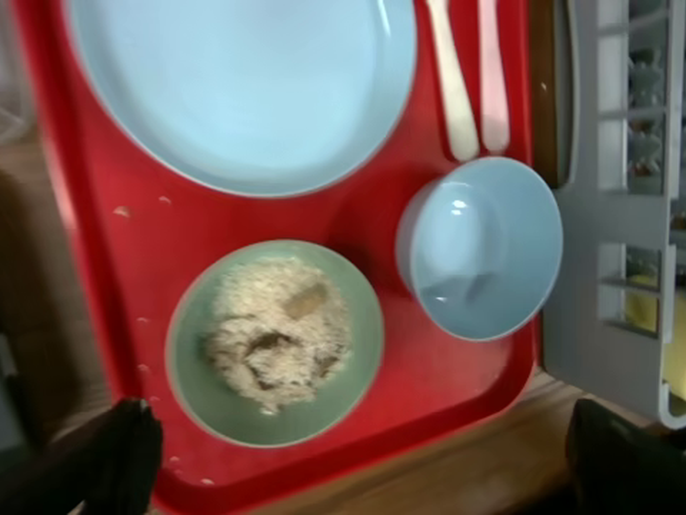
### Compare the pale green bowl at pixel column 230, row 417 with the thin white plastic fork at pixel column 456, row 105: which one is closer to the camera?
It looks like the pale green bowl is nearer.

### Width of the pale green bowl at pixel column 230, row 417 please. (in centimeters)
About 12.1 cm across.

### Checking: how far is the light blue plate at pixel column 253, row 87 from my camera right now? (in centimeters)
The camera is 27.0 cm from the light blue plate at pixel column 253, row 87.

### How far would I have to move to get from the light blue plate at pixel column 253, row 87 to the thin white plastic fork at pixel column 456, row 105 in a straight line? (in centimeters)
It comes to 13.6 cm.

